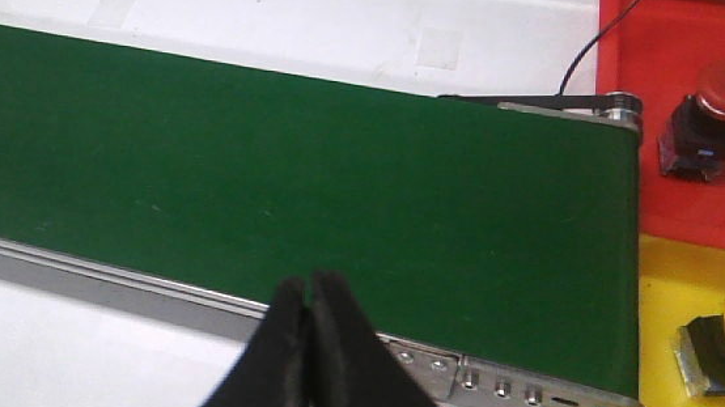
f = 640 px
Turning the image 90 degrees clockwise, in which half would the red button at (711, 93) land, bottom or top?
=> bottom
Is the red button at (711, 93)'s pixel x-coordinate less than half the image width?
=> no
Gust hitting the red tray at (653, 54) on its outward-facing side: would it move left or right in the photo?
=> left
